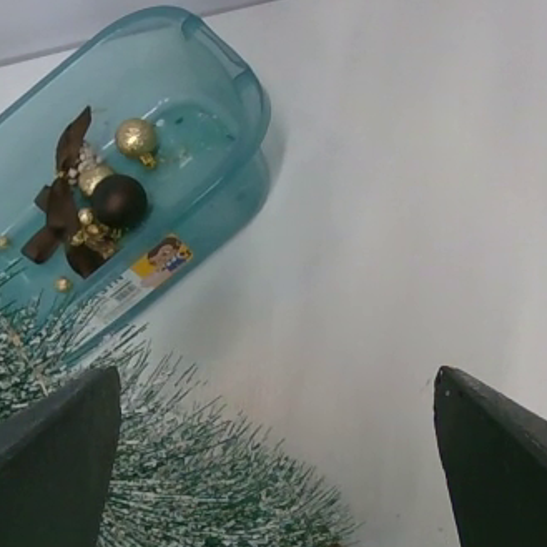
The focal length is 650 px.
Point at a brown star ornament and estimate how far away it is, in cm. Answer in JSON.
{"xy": [65, 206], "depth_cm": 57.1}
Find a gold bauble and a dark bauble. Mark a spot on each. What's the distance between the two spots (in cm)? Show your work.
Gold bauble: at (137, 140), depth ≈ 58.4 cm
Dark bauble: at (120, 200), depth ≈ 54.4 cm
Gap across the image ≈ 6.1 cm
Depth gap = 58.4 - 54.4 = 4.0 cm
Distance = sqrt(gap across the image^2 + depth gap^2) = sqrt(6.1^2 + 4.0^2) = 7.3 cm
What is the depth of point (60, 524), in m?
0.109
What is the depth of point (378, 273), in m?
0.457
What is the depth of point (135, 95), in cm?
61.4
